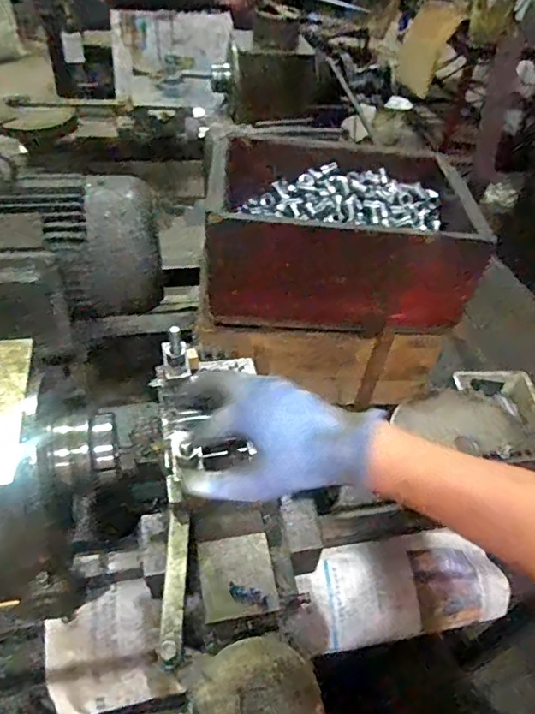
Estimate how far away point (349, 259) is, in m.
0.66
